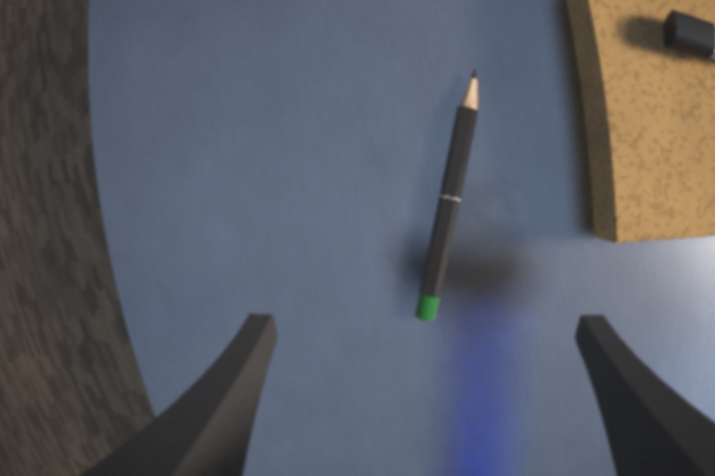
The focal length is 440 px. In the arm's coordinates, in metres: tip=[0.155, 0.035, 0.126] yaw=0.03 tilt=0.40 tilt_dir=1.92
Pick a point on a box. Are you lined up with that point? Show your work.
Box: pixel (682, 108)
Where the gripper would land: (447, 267)
Gap right in the image: about 0.102 m
Gap up in the image: about 0.074 m
Image right, in the arm's axes = (cos(yaw), sin(yaw)) = (cos(0.03), sin(0.03)) = (1.000, 0.030)
Image up, in the arm's axes = (-sin(yaw), cos(yaw)) = (-0.030, 1.000)
Move = gap right * image right + gap up * image up = 0.102 * (1.000, 0.030) + 0.074 * (-0.030, 1.000) = (0.100, 0.077) m
Goal = tip + move = (0.155, 0.035) + (0.100, 0.077) = (0.255, 0.112) m
Length of the move = sqrt(0.100^2 + 0.077^2) = 0.126 m
Lined up (within 0.02 m)? 0.126 >= 0.02, so no
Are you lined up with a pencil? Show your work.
Pencil: pixel (448, 204)
Where the gripper would land: (447, 267)
Gap right in the image: about 0.000 m
Gap up in the image: about 0.030 m
Image right, in the arm's axes = (cos(yaw), sin(yaw)) = (cos(0.03), sin(0.03)) = (1.000, 0.030)
Image up, in the arm's axes = (-sin(yaw), cos(yaw)) = (-0.030, 1.000)
Move = gap right * image right + gap up * image up = 0.000 * (1.000, 0.030) + 0.030 * (-0.030, 1.000) = (-0.001, 0.030) m
Goal = tip + move = (0.155, 0.035) + (-0.001, 0.030) = (0.154, 0.065) m
Length of the move = sqrt((-0.001)^2 + 0.030^2) = 0.030 m
Lined up (within 0.02 m)? 0.030 >= 0.02, so no
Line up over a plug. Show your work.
Plug: pixel (699, 38)
Where the gripper would land: (447, 267)
Gap right in the image: about 0.107 m
Gap up in the image: about 0.103 m
Image right, in the arm's axes = (cos(yaw), sin(yaw)) = (cos(0.03), sin(0.03)) = (1.000, 0.030)
Image up, in the arm's axes = (-sin(yaw), cos(yaw)) = (-0.030, 1.000)
Move = gap right * image right + gap up * image up = 0.107 * (1.000, 0.030) + 0.103 * (-0.030, 1.000) = (0.104, 0.106) m
Goal = tip + move = (0.155, 0.035) + (0.104, 0.106) = (0.259, 0.141) m
Length of the move = sqrt(0.104^2 + 0.106^2) = 0.148 m
Lined up already (within 0.02 m)? 0.148 >= 0.02, so no
